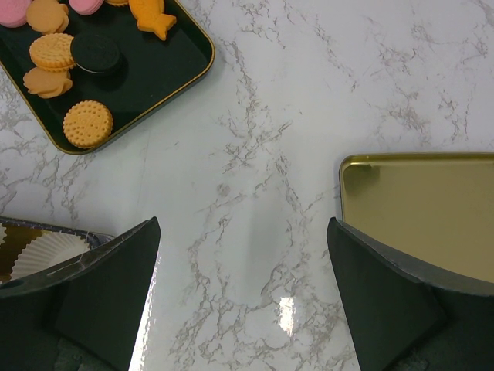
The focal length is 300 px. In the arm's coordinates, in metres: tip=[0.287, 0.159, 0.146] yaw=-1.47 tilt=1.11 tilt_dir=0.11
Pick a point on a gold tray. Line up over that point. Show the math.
Gold tray: pixel (424, 204)
Spot straight below the gripper: (247, 244)
Error right in the image ≈ 0.168 m
Error up in the image ≈ 0.034 m
Image right, in the arm's axes = (cos(yaw), sin(yaw)) = (cos(-1.47), sin(-1.47)) = (0.101, -0.995)
Image up, in the arm's axes = (-sin(yaw), cos(yaw)) = (0.995, 0.101)
Move = error right × image right + error up × image up = 0.168 × (0.101, -0.995) + 0.034 × (0.995, 0.101) = (0.051, -0.164) m
Target = tip + move = (0.287, 0.159) + (0.051, -0.164) = (0.338, -0.005) m
Length of the move = √(0.051² + (-0.164)²) = 0.172 m
Already lined up (within 0.02 m)? 0.172 ≥ 0.02, so no
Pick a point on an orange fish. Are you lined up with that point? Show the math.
Orange fish: pixel (148, 17)
Spot straight below the gripper: (247, 244)
Error right in the image ≈ -0.100 m
Error up in the image ≈ 0.232 m
Image right, in the arm's axes = (cos(yaw), sin(yaw)) = (cos(-1.47), sin(-1.47)) = (0.101, -0.995)
Image up, in the arm's axes = (-sin(yaw), cos(yaw)) = (0.995, 0.101)
Move = error right × image right + error up × image up = -0.100 × (0.101, -0.995) + 0.232 × (0.995, 0.101) = (0.221, 0.123) m
Target = tip + move = (0.287, 0.159) + (0.221, 0.123) = (0.508, 0.282) m
Length of the move = √(0.221² + 0.123²) = 0.253 m
Lined up (within 0.02 m)? 0.253 ≥ 0.02, so no
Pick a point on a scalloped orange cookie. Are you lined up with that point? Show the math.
Scalloped orange cookie: pixel (88, 121)
Spot straight below the gripper: (247, 244)
Error right in the image ≈ -0.153 m
Error up in the image ≈ 0.118 m
Image right, in the arm's axes = (cos(yaw), sin(yaw)) = (cos(-1.47), sin(-1.47)) = (0.101, -0.995)
Image up, in the arm's axes = (-sin(yaw), cos(yaw)) = (0.995, 0.101)
Move = error right × image right + error up × image up = -0.153 × (0.101, -0.995) + 0.118 × (0.995, 0.101) = (0.102, 0.164) m
Target = tip + move = (0.287, 0.159) + (0.102, 0.164) = (0.389, 0.323) m
Length of the move = √(0.102² + 0.164²) = 0.193 m
Lined up (within 0.02 m)? 0.193 ≥ 0.02, so no
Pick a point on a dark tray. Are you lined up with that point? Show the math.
Dark tray: pixel (158, 69)
Spot straight below the gripper: (247, 244)
Error right in the image ≈ -0.091 m
Error up in the image ≈ 0.181 m
Image right, in the arm's axes = (cos(yaw), sin(yaw)) = (cos(-1.47), sin(-1.47)) = (0.101, -0.995)
Image up, in the arm's axes = (-sin(yaw), cos(yaw)) = (0.995, 0.101)
Move = error right × image right + error up × image up = -0.091 × (0.101, -0.995) + 0.181 × (0.995, 0.101) = (0.171, 0.109) m
Target = tip + move = (0.287, 0.159) + (0.171, 0.109) = (0.458, 0.268) m
Length of the move = √(0.171² + 0.109²) = 0.203 m
Lined up (within 0.02 m)? 0.203 ≥ 0.02, so no
